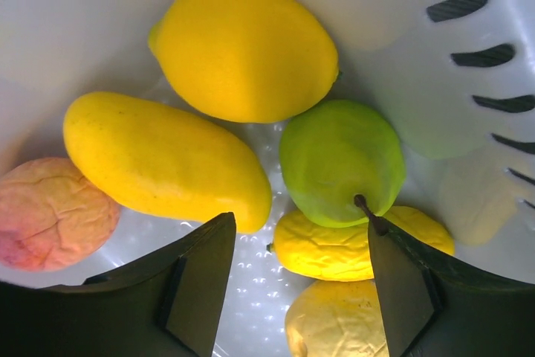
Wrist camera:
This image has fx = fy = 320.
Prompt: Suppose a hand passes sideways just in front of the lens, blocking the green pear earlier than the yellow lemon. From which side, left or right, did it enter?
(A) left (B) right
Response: B

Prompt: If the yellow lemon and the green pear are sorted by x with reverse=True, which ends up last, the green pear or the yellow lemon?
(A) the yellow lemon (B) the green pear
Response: A

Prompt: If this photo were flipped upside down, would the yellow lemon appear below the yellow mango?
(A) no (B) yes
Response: B

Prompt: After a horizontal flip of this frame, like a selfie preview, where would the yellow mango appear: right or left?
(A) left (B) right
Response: B

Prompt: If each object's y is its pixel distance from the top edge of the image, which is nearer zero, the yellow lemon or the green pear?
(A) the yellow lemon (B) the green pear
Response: A

